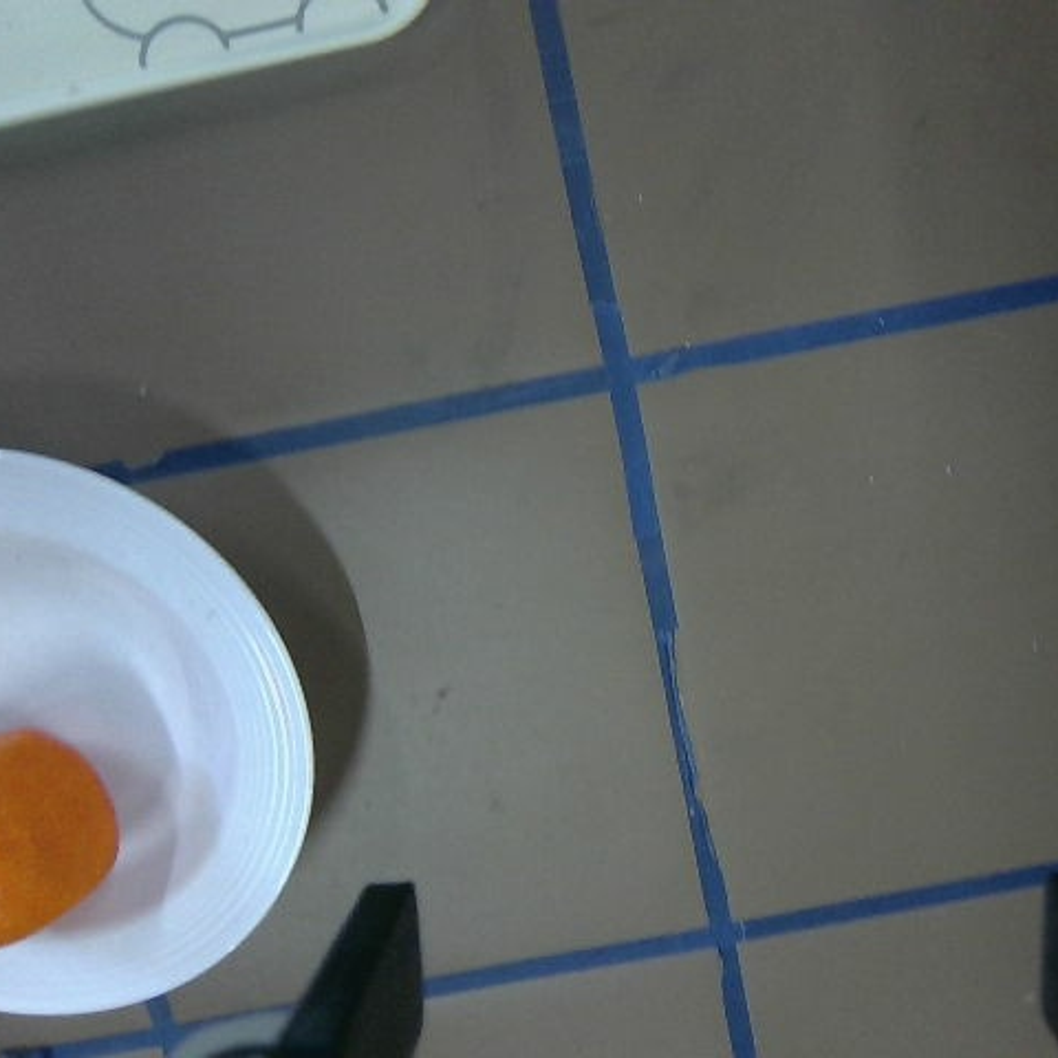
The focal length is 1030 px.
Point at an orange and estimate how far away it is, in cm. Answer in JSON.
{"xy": [29, 827], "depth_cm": 36.9}
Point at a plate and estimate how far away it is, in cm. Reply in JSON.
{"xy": [98, 627], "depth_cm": 39.9}
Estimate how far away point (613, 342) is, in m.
0.386
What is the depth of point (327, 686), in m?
0.415
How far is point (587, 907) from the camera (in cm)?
44.1
